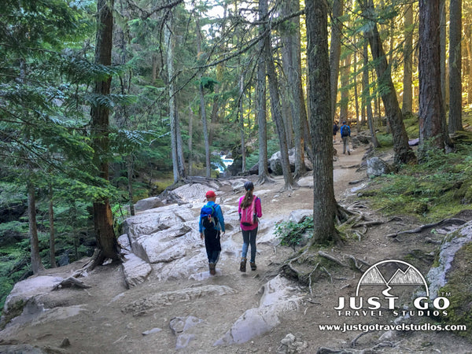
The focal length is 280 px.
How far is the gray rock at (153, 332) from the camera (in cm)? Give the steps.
Edge pixels: (141, 333), (161, 328)
Physical size ≈ 35.9 cm
Size in the image = √((161 - 141)² + (333 - 328)²) = 21 px
Distance from the camera = focal length × physical size / size in the image = 280 × 35.9 / 21 = 478.7 cm
